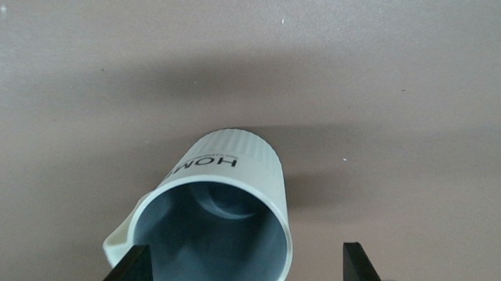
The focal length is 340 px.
Sideways, where's the cup compared to the fingertips? A rough figure will do. Spell it out. left thirty-one millimetres
how much further does the gripper need to advance to be level with the cup
A rough figure will do. Spell it out. eighty-four millimetres
